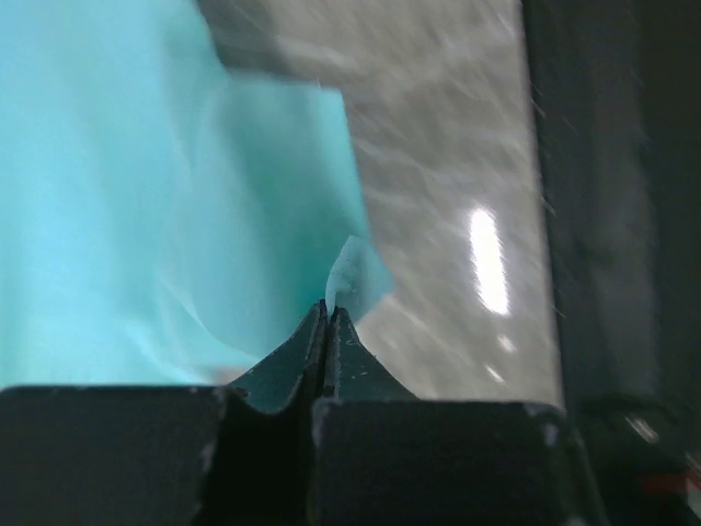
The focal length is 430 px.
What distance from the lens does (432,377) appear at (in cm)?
31.7

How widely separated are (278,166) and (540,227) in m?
0.181

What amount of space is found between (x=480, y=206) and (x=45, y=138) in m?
0.301

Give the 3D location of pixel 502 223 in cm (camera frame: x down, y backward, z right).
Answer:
(-2.9, -29.3, 10.5)

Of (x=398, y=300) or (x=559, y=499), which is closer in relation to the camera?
(x=559, y=499)

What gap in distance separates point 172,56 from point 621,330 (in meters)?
0.357

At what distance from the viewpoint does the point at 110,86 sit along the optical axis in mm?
282

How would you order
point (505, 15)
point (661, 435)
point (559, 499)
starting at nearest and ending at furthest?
point (559, 499) < point (505, 15) < point (661, 435)

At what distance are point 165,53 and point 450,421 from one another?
31.4 centimetres

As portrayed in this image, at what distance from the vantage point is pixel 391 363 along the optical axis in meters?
0.317

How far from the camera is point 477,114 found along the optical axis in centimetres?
28.1

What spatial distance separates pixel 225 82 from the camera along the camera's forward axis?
0.278 m

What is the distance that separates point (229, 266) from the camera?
0.280 meters

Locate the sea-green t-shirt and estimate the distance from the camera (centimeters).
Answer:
(130, 198), 30.1 centimeters

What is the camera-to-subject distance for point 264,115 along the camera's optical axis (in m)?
0.274

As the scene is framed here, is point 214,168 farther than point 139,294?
No

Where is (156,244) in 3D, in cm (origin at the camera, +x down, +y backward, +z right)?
(-1.5, -30.6, -13.8)

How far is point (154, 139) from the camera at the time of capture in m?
0.290
